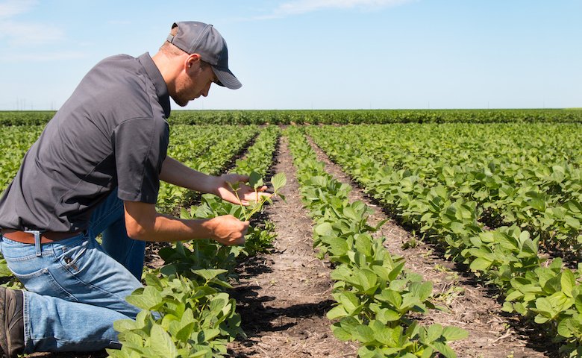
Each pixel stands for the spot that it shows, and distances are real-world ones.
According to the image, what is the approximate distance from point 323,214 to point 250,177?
143 cm

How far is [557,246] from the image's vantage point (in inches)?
200

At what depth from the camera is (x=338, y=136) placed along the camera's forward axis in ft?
56.2

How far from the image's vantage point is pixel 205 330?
2086mm

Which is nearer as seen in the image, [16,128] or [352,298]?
[352,298]

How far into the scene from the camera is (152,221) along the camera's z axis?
7.68 ft

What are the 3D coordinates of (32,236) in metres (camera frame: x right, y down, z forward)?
(-1.25, 0.28, 2.39)

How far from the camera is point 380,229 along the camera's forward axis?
569cm

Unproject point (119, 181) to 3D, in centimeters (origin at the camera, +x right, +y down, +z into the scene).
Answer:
(-76, 1, 219)

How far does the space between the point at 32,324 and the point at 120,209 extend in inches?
30.2

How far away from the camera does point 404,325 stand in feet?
9.77

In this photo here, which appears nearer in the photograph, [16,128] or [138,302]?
[138,302]

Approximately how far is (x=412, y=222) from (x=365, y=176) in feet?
7.15

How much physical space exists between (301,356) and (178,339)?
1083mm

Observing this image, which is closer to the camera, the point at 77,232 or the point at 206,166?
the point at 77,232

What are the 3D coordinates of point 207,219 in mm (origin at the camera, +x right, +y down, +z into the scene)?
(-435, 211, 2559)

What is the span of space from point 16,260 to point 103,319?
0.51m

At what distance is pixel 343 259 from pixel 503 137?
14.4m

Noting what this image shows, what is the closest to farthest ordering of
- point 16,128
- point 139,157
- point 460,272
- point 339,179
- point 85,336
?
point 139,157 < point 85,336 < point 460,272 < point 339,179 < point 16,128

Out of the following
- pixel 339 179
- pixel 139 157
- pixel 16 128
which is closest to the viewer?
pixel 139 157

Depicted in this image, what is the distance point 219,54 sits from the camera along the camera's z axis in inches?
96.2

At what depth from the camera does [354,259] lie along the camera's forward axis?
264 cm

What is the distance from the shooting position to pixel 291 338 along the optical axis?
3.05m
